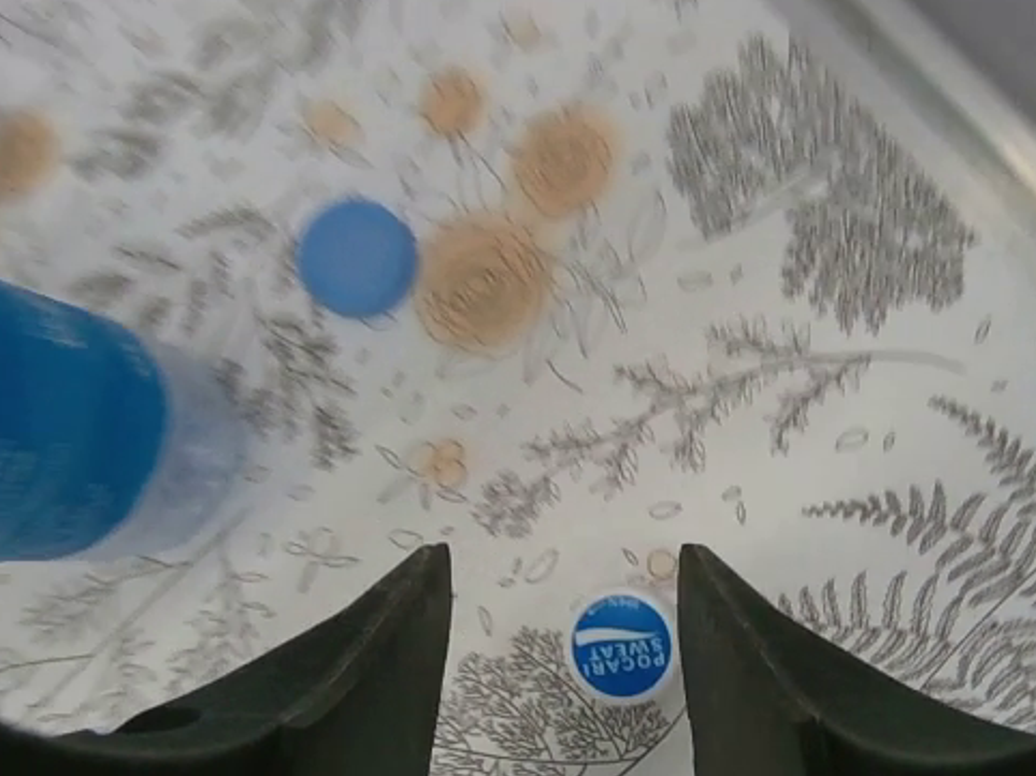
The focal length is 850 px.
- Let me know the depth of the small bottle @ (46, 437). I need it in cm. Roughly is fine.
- Roughly 16 centimetres
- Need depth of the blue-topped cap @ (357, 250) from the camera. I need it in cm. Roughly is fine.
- Roughly 23 centimetres
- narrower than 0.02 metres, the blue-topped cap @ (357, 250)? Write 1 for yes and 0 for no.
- 0
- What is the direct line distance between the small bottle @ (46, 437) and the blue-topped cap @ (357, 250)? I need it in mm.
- Roughly 98 millimetres
